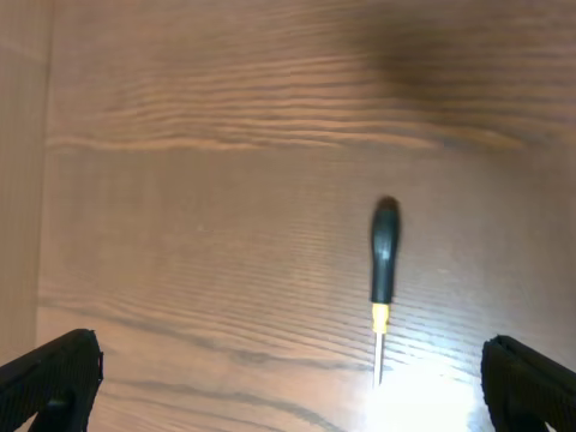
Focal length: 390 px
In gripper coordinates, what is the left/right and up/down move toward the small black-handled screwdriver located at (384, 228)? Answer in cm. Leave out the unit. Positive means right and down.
(7.2, 7.1)

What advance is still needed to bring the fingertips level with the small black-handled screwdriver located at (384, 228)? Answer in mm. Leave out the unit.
201

